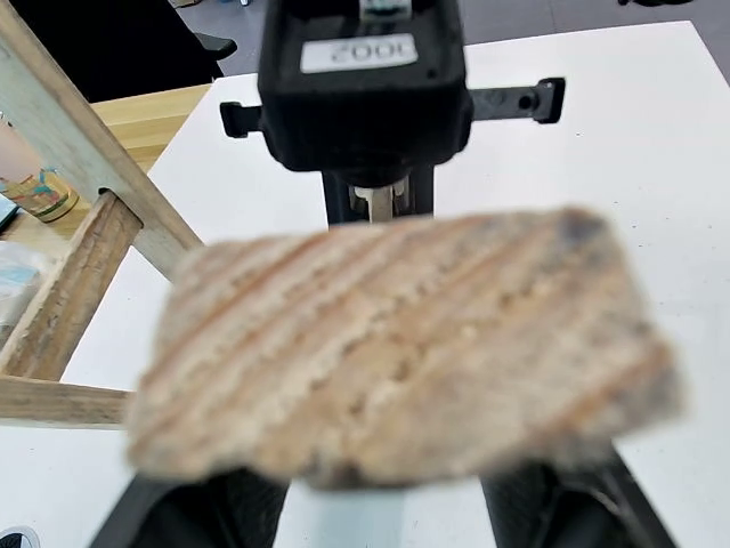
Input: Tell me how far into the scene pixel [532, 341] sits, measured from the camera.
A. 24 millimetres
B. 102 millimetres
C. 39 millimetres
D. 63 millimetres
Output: D
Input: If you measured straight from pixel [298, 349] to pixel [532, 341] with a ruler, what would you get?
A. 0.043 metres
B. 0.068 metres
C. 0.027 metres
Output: A
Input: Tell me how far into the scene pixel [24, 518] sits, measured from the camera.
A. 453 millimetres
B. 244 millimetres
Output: B
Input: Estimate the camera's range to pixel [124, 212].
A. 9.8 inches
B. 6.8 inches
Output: B
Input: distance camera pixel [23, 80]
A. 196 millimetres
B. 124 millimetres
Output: B
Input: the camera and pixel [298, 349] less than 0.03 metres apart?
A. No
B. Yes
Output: A
